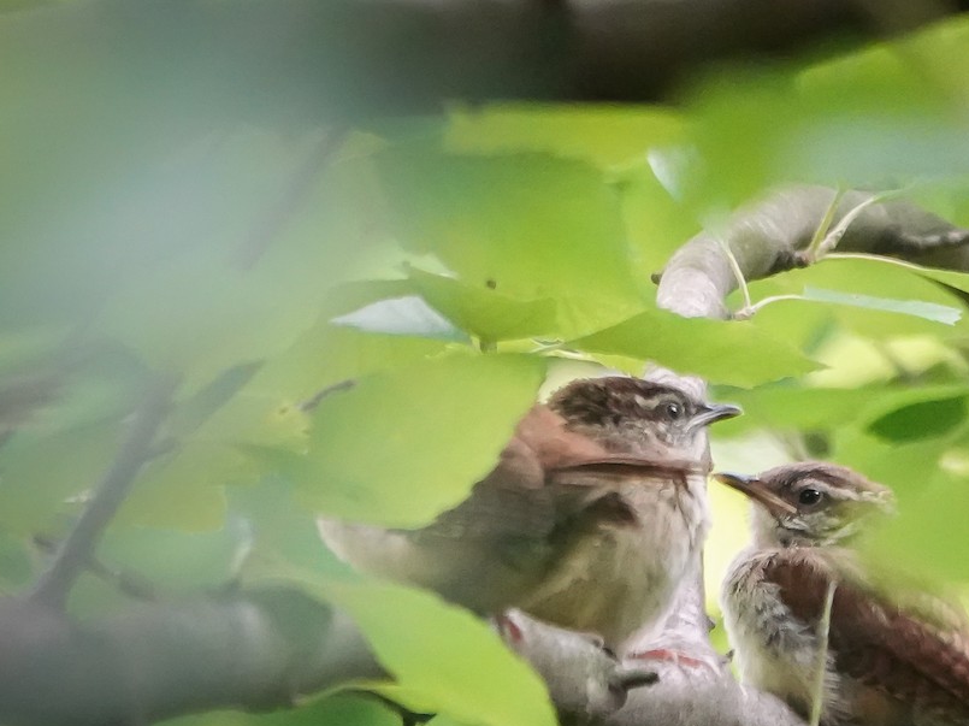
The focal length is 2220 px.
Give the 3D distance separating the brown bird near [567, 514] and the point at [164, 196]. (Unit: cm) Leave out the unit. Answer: 21.2
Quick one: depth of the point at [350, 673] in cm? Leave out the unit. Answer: 31.0
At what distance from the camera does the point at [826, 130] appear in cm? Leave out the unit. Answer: 24.9
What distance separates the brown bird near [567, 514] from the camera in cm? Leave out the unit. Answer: 45.1
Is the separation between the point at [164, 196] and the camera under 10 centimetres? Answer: no
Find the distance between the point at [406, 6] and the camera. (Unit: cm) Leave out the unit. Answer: 24.3
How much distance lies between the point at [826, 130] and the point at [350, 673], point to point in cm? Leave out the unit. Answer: 10.9
